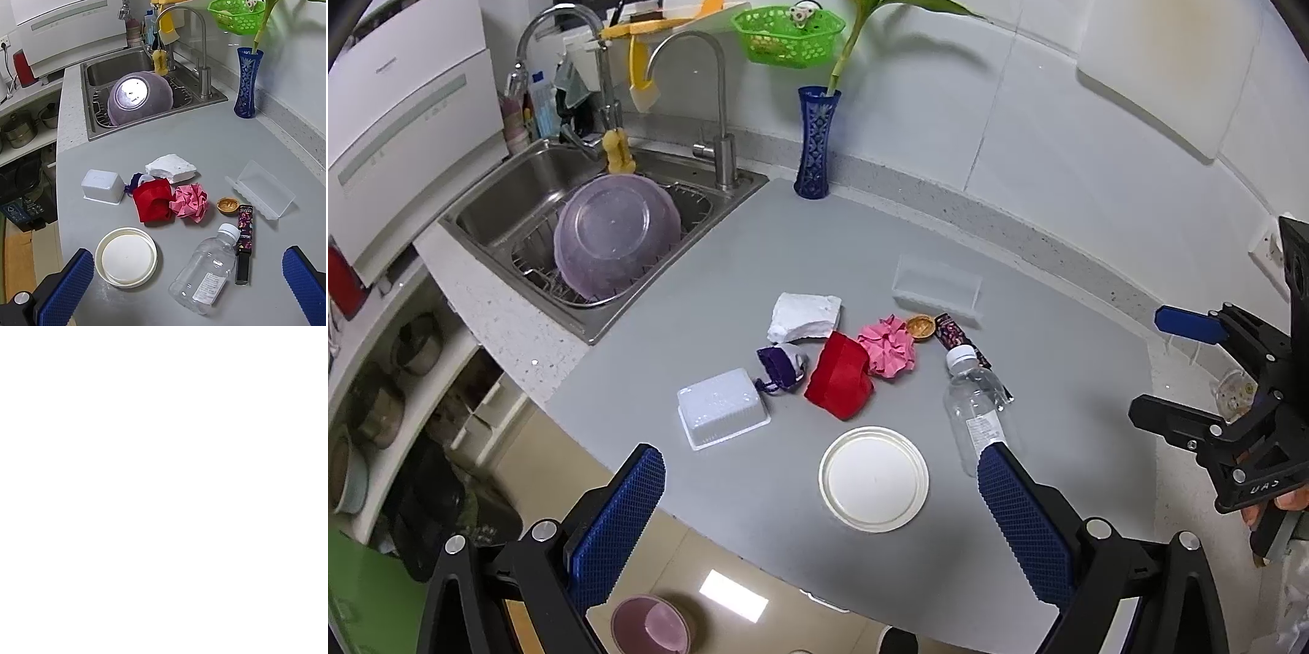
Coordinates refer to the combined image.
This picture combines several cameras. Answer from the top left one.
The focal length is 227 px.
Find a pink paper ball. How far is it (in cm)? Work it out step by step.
Location: (189, 202)
Opposite edges: (174, 194), (207, 208)
Span in pixels = √((207 − 174)² + (208 − 194)²) = 36 px
Actual span ≈ 5.7 cm
Depth = focal length × actual span ÷ span in pixels = 227 × 5.7 ÷ 36 = 35.9 cm
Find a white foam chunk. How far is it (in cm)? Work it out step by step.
Location: (171, 167)
Opposite edges: (153, 161), (193, 177)
Span in pixels = √((193 − 153)² + (177 − 161)²) = 43 px
Actual span ≈ 8.0 cm
Depth = focal length × actual span ÷ span in pixels = 227 × 8.0 ÷ 43 = 42.2 cm
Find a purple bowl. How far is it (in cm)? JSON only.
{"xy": [138, 97], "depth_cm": 57.6}
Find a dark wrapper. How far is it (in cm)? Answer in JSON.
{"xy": [244, 239], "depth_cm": 31.8}
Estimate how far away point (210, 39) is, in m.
0.65
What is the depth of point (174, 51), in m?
0.94
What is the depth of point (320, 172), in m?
0.42
